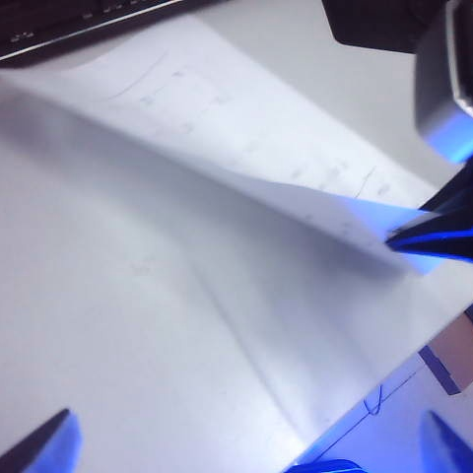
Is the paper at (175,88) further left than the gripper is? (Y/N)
Y
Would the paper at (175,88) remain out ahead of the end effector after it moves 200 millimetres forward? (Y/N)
Y
